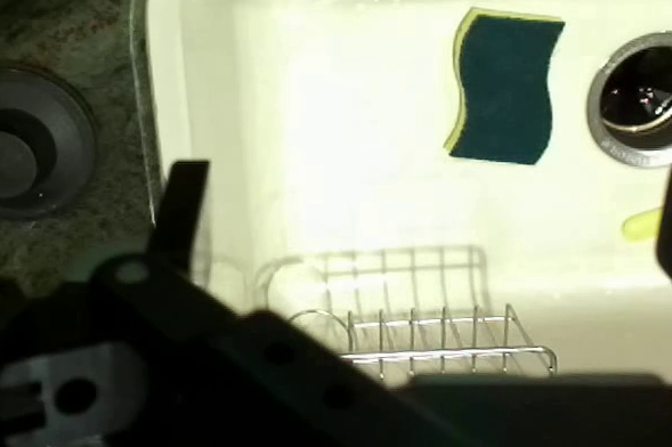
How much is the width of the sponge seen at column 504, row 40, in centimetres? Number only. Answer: 7.0
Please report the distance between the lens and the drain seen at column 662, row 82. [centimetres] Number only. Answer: 66.1
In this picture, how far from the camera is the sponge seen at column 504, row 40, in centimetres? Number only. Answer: 63.2
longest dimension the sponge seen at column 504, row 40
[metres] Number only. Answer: 0.121
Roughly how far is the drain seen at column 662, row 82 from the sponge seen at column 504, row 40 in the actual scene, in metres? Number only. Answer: 0.139
